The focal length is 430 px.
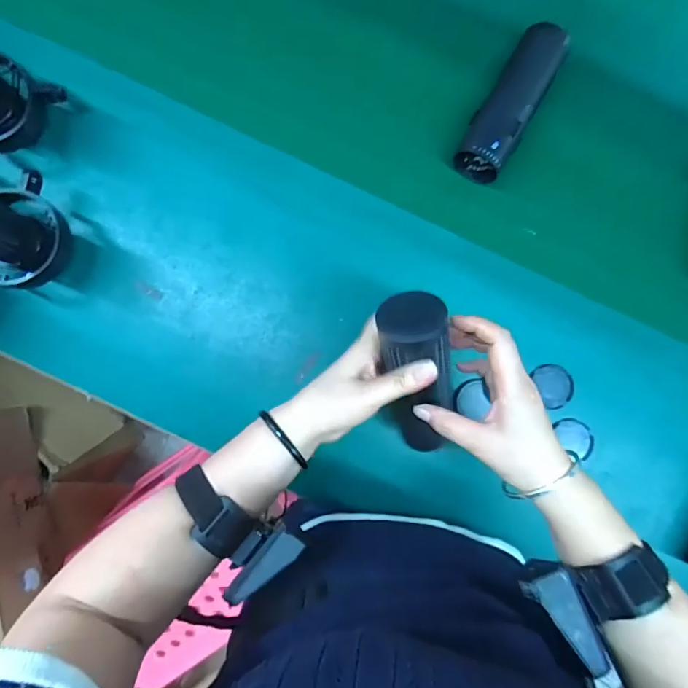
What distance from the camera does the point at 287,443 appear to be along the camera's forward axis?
1.083 feet

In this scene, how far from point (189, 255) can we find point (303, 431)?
0.276m

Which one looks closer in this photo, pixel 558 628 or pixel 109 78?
pixel 558 628

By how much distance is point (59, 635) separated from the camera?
0.254 m

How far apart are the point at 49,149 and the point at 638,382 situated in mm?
743

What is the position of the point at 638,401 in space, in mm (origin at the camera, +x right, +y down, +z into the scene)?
(345, 67, 506)

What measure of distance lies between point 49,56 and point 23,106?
0.095 m

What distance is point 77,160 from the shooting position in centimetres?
51.2

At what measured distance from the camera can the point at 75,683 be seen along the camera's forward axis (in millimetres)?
194

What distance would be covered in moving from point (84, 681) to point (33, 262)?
403mm

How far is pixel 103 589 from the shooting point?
271 mm

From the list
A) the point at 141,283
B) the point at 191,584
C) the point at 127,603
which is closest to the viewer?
the point at 127,603

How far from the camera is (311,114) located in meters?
0.518

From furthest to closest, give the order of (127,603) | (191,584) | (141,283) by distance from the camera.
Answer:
(141,283)
(191,584)
(127,603)

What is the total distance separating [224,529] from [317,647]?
0.133 metres

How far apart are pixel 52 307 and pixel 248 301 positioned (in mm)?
228

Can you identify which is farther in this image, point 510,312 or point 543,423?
point 510,312

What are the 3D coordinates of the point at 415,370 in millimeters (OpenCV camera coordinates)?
(53, 20, 321)

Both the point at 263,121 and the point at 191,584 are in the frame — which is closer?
the point at 191,584

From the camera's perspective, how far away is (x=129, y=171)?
513 millimetres

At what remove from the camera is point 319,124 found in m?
0.521

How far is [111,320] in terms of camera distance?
509 mm

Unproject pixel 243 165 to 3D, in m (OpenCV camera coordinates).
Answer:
(-0.119, -0.212, 0.514)
